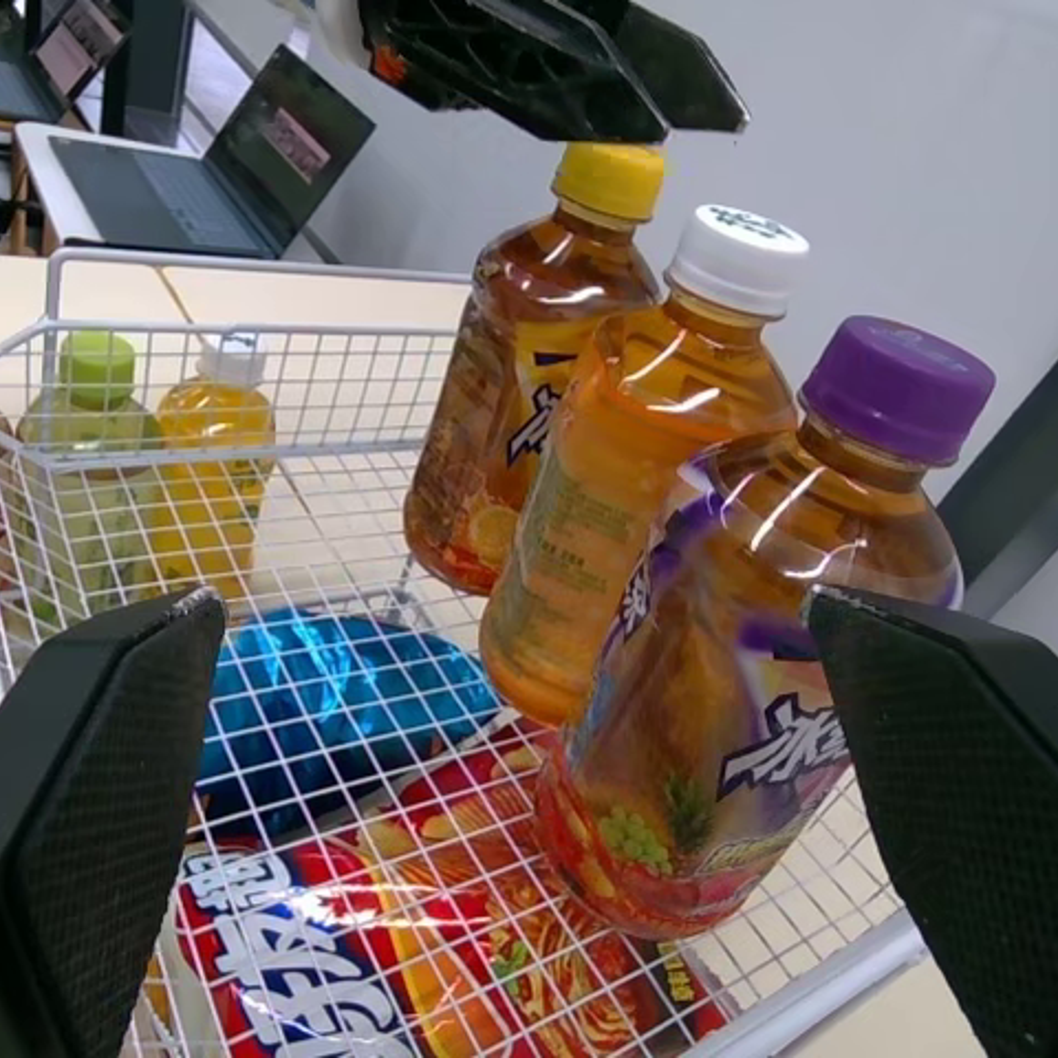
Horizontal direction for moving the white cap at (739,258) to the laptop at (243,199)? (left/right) left
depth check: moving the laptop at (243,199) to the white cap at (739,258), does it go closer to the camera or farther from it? closer
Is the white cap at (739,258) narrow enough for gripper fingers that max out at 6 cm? yes
